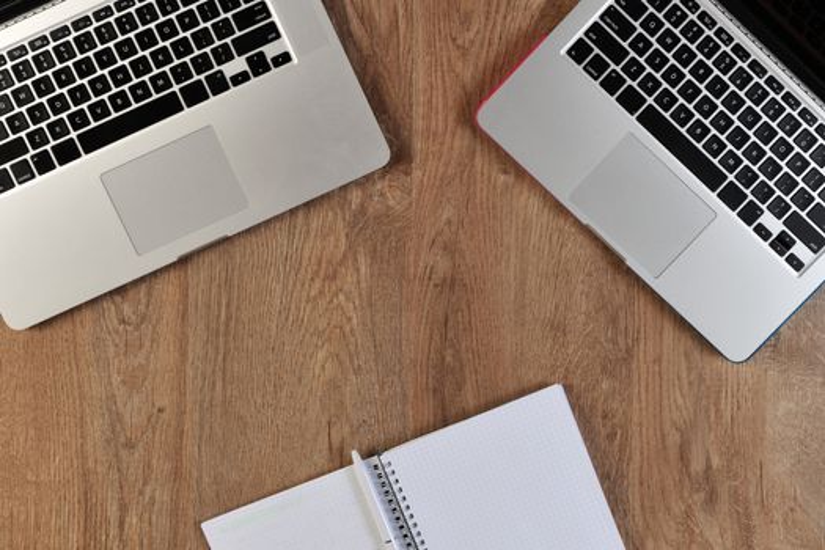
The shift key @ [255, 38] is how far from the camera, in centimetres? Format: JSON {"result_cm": 116.2}
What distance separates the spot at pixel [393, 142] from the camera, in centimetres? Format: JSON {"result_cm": 121.4}
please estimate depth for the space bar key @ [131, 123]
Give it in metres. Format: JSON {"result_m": 1.168}
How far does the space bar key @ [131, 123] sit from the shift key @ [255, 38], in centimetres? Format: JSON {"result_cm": 12.9}
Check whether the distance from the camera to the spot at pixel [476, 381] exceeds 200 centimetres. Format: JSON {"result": false}
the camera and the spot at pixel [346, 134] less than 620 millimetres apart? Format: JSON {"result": false}
